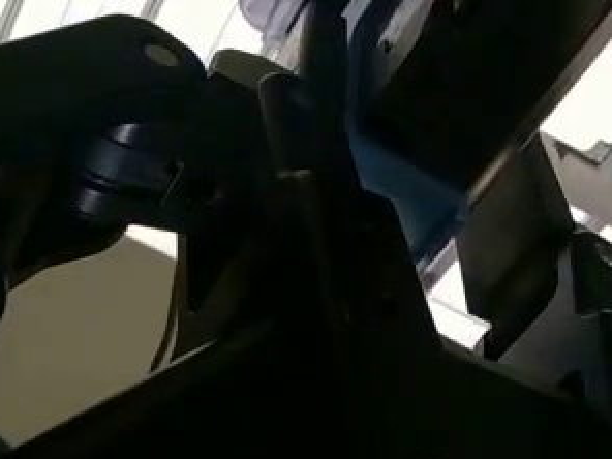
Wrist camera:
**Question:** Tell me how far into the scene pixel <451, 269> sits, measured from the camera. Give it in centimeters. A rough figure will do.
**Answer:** Approximately 32 centimeters.

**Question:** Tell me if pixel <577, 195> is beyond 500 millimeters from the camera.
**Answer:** No.

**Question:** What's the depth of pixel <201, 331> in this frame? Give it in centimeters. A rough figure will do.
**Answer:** Roughly 10 centimeters from the viewpoint.

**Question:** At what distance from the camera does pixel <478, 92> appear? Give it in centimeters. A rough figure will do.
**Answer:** That's 10 centimeters.

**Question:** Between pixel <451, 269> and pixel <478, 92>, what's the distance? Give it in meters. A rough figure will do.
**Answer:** Around 0.22 meters.

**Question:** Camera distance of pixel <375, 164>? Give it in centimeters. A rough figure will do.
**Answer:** I'd say 11 centimeters.

